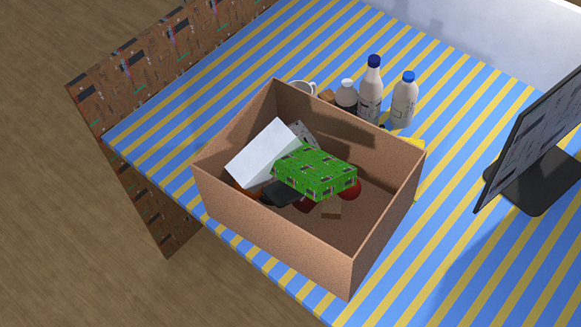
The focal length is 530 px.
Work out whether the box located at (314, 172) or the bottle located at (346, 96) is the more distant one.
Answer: My answer is the bottle.
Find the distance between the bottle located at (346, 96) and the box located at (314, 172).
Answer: The distance is about 0.37 m.
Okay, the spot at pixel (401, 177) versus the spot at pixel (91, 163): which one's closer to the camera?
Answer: The spot at pixel (401, 177) is nearer the lens.
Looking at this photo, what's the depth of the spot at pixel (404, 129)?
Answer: 1.41 m from the camera.
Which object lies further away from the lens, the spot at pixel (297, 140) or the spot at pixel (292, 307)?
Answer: The spot at pixel (292, 307) is farther.
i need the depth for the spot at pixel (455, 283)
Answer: The camera is 1.16 m from the spot at pixel (455, 283).
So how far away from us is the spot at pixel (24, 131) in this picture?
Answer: Roughly 2.50 m.
